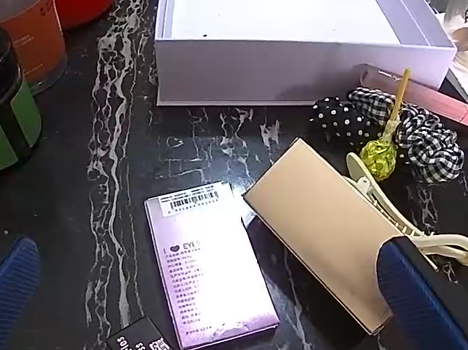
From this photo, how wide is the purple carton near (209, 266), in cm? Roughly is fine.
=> 5 cm
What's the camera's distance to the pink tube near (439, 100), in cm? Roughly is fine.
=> Roughly 26 cm from the viewpoint.
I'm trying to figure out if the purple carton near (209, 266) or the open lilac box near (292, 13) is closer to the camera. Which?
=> Should be the purple carton.
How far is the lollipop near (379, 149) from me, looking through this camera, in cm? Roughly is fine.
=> The lollipop near (379, 149) sits about 24 cm away.
